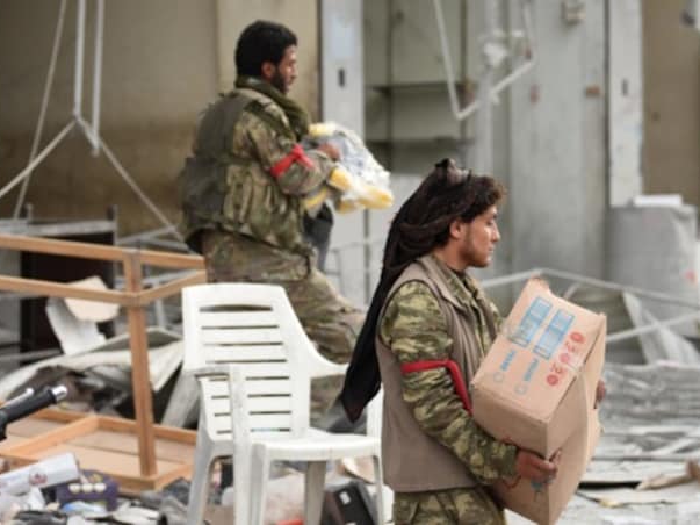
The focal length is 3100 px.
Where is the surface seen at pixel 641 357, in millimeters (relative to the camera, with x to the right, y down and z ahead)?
(2393, 777, 25443)

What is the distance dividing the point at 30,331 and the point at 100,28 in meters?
3.50

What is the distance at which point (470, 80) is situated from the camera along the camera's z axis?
32464 mm

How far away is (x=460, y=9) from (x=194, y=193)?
65.7 feet

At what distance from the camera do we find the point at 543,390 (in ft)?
24.2

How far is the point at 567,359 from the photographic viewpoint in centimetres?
748

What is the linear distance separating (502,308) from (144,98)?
7.42m

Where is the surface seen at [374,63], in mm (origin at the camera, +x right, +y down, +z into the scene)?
(263, -2144, 33374)

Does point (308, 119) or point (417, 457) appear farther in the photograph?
point (308, 119)

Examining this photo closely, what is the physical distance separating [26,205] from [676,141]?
20807 millimetres

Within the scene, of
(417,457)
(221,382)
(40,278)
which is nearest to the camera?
(417,457)

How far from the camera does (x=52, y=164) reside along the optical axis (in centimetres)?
2379

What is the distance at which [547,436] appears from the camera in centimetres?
733

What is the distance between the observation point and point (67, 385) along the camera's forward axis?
16.3m

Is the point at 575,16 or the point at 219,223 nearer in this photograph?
the point at 219,223

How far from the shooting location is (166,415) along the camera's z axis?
15.6m

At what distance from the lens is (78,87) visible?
20.7 meters

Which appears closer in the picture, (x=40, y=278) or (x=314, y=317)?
(x=314, y=317)

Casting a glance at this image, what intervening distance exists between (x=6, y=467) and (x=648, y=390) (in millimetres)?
6196

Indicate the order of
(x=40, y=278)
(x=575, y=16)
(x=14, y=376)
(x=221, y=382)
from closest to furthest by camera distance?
(x=221, y=382)
(x=14, y=376)
(x=40, y=278)
(x=575, y=16)

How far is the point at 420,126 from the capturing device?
108ft

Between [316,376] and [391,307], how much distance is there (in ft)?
14.2

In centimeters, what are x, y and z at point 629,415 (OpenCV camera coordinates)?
(168, 91, 1856)
